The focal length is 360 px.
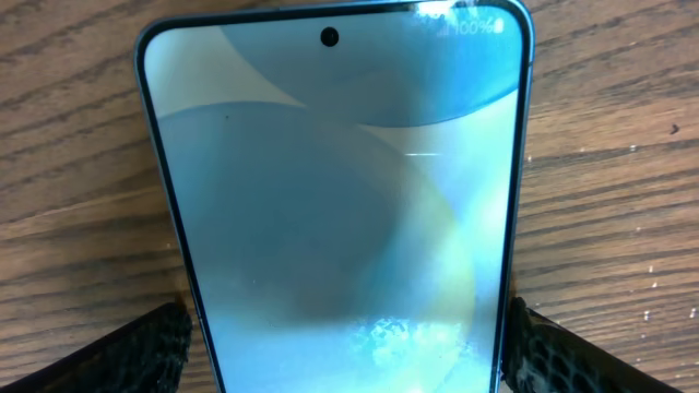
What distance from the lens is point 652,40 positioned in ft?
0.24

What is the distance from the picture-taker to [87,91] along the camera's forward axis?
7.6 centimetres

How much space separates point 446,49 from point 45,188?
0.315ft

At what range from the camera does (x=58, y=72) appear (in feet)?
0.25

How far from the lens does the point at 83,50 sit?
74 millimetres

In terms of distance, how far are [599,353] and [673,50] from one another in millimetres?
66

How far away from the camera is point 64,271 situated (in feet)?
0.30

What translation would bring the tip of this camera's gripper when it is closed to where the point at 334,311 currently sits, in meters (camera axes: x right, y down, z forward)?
(-0.003, -0.006, -0.008)

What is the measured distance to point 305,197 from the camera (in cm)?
7.8

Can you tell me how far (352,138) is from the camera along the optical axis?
2.89 inches

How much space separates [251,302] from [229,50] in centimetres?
5.7

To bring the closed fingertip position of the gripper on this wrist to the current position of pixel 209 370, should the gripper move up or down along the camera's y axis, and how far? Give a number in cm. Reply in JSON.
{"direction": "down", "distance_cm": 1.7}

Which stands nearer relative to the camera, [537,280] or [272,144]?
[272,144]

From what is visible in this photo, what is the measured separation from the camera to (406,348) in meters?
0.09

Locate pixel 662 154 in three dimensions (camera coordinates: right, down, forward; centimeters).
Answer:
(7.4, -1.0, 8.3)

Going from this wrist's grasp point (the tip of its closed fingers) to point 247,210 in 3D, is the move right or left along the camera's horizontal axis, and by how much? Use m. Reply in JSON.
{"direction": "left", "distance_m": 0.022}

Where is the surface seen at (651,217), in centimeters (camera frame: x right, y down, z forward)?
(7.6, 0.5, 8.9)

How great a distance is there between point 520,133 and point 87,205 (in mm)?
101

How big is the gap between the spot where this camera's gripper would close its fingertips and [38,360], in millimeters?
90

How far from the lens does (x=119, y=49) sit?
0.241ft

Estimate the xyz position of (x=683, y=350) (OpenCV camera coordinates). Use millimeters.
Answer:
(99, 46, 104)

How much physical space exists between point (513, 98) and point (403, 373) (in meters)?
0.07

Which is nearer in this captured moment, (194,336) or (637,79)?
(637,79)

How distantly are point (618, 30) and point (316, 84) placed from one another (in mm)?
65
